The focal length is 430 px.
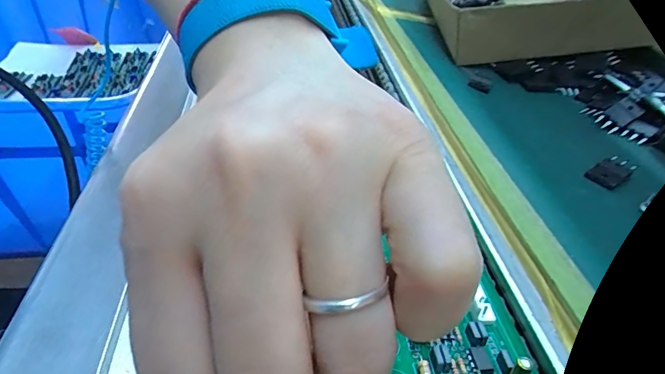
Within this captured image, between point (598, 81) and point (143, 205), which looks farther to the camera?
point (598, 81)

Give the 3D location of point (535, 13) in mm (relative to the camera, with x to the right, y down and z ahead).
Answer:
(150, -128, 321)

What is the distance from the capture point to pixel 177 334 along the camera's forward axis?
0.273 feet

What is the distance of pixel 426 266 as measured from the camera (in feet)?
0.249

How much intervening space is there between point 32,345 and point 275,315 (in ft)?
0.348

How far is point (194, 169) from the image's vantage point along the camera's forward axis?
0.269ft

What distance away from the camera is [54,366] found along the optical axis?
0.437 ft

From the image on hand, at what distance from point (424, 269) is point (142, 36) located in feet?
3.291

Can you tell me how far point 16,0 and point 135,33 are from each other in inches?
8.36

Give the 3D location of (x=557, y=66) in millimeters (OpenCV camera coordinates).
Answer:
(178, -95, 343)

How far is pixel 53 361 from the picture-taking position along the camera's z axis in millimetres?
134

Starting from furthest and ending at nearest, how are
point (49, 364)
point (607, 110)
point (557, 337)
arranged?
point (607, 110) → point (557, 337) → point (49, 364)

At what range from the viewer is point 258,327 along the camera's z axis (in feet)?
0.257

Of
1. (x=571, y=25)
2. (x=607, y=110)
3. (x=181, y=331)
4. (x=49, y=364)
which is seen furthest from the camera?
(x=571, y=25)

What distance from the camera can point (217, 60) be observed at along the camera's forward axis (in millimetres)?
136

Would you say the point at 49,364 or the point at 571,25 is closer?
the point at 49,364

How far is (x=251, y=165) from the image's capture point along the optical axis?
0.263 ft

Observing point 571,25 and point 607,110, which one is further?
point 571,25

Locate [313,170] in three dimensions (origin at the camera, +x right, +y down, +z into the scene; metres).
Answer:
(-0.004, -0.003, 0.084)

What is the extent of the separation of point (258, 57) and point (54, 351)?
113 mm

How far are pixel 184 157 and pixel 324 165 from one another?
0.088 ft

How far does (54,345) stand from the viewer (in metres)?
0.138

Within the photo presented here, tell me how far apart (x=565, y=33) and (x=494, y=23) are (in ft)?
0.177
